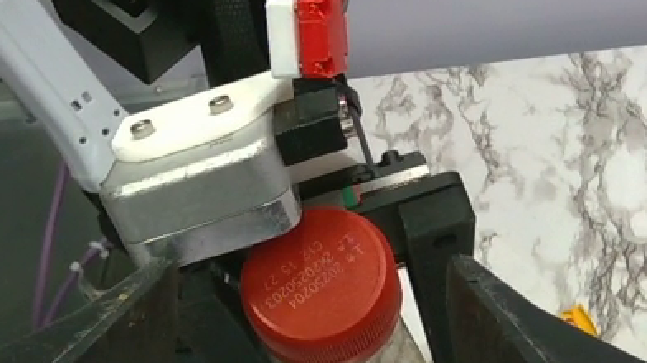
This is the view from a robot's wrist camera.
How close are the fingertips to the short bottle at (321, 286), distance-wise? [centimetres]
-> 1.1 cm.
